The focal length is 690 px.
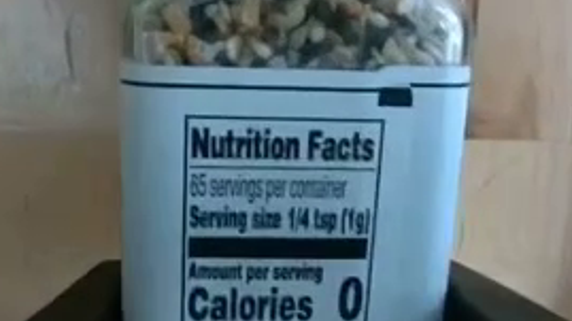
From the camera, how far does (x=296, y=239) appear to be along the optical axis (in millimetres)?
83

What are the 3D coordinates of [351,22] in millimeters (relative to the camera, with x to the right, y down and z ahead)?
(7, -15, 80)

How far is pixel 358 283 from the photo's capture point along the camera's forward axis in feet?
0.280

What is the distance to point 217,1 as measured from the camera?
0.078m

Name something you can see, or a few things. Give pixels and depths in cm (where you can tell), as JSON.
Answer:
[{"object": "wooden table", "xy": [32, 77], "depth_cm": 11.2}, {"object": "clear white-capped seasoning jar", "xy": [292, 164]}]

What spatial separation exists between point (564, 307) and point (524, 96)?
43 millimetres

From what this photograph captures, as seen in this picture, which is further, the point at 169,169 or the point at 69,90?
the point at 69,90

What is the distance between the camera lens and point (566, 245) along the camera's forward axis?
138mm

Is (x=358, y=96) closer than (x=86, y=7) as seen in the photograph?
Yes

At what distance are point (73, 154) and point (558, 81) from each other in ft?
0.287

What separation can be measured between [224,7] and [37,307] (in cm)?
7.1

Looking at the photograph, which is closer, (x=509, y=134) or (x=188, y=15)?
(x=188, y=15)

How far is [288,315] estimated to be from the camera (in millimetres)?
85

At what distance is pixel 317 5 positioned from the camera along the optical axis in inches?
3.10

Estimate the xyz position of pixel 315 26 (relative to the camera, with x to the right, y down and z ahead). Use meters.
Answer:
(0.003, -0.015, 0.079)

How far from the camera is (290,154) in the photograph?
8.0 centimetres

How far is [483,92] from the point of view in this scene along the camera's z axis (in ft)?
0.421

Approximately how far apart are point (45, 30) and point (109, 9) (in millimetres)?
11
